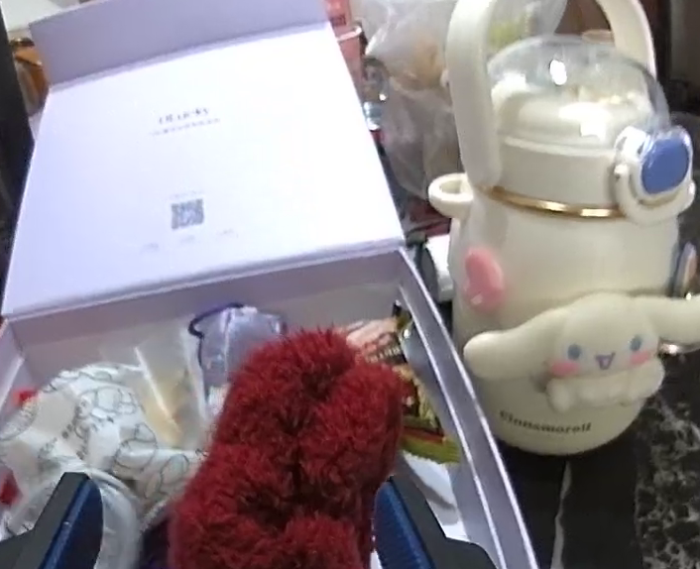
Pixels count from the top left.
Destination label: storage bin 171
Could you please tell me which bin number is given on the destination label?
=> Bin 171.
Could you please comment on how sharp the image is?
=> Somewhat soft and blurry.
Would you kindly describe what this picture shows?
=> An open pale box holding a fluffy dark red item and other small things sits beside a cream-coloured bottle decorated with a white long-eared character.
Has the spot at pixel (282, 530) got more than 9 inches of space between it and the camera?
=> no
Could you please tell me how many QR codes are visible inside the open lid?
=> One QR code.
